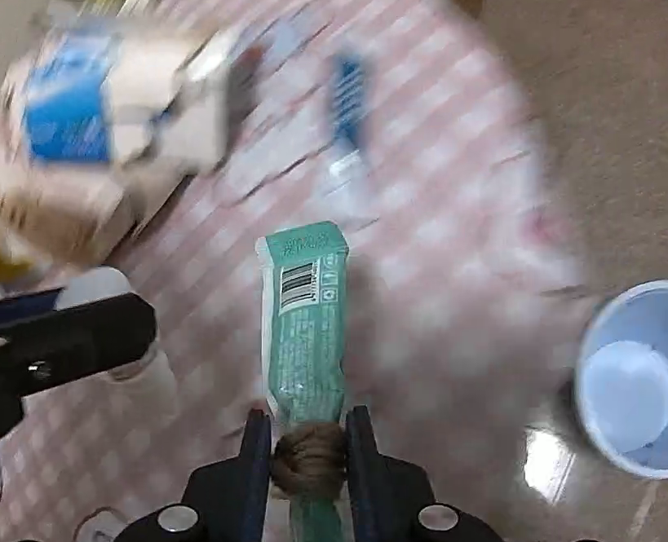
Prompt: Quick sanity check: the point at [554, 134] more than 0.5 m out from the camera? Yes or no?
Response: yes

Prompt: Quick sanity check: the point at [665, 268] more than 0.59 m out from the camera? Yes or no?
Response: yes

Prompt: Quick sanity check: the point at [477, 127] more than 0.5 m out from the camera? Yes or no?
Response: no

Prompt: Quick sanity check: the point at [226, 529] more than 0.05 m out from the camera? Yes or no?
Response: yes

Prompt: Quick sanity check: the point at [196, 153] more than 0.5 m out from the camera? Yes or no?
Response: no

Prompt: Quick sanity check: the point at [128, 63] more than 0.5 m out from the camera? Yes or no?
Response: no

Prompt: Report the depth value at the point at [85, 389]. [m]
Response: 0.241 m

